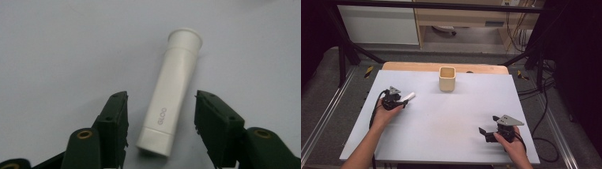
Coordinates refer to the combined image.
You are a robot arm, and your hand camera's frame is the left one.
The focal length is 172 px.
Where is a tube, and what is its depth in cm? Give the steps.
Location: (171, 91)
Edges: (156, 86), (184, 94)
Span in pixels = √((184 − 156)² + (94 − 86)²) = 29 px
True span ≈ 1.9 cm
Distance from the camera = focal length × true span / span in pixels = 172 × 1.9 / 29 = 11.3 cm
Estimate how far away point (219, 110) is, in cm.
7.4
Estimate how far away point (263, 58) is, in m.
0.142
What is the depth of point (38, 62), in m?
0.156
